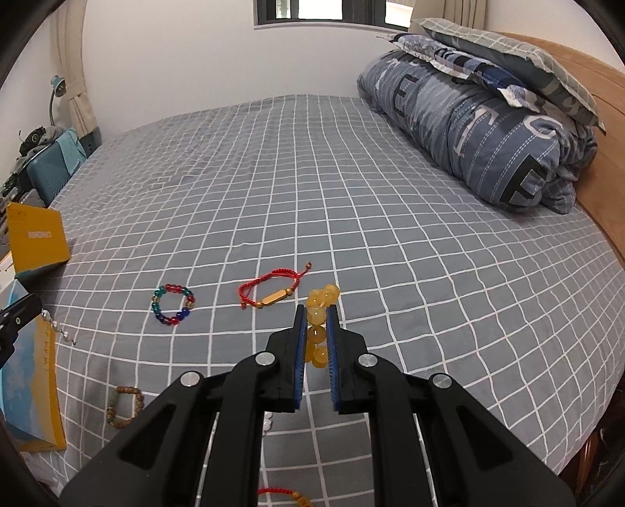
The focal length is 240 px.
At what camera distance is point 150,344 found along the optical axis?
0.215 m

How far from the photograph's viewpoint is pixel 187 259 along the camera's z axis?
0.316 metres

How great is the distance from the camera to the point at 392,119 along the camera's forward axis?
0.739 metres

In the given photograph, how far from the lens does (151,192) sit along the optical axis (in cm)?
48.8

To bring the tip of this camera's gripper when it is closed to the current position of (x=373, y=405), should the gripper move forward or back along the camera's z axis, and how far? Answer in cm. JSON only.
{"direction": "back", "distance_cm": 7.1}

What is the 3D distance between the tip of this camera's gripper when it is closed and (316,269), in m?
0.176

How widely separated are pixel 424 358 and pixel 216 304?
0.240 meters

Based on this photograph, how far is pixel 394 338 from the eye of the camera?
23.4cm

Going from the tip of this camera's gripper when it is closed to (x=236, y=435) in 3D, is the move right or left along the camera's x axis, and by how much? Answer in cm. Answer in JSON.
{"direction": "left", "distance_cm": 2.1}

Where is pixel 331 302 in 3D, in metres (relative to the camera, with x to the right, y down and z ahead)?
(0.006, 0.025, 0.122)

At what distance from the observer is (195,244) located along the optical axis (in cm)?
34.1

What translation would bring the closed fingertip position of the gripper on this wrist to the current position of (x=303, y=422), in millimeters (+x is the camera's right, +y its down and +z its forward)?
(-15, 114, 47)

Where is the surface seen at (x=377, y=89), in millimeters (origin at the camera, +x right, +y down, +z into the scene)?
(216, -619, 730)

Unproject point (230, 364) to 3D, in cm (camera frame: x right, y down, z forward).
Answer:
(-8.9, 11.1, 21.2)

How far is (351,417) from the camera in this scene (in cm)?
17.9

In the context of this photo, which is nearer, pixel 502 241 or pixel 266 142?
pixel 502 241

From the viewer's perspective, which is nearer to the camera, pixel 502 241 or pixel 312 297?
pixel 312 297

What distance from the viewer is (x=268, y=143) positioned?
0.657 meters

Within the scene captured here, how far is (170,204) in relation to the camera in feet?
1.434

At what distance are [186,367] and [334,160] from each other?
0.538m

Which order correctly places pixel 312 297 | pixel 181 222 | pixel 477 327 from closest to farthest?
pixel 312 297 → pixel 477 327 → pixel 181 222

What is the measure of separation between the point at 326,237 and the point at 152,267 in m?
0.272

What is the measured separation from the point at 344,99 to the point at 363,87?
102mm

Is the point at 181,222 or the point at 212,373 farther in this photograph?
the point at 181,222

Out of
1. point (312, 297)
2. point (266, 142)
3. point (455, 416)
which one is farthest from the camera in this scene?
point (266, 142)

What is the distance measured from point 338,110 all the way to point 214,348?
2.958 feet

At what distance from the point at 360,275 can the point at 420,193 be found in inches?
10.52
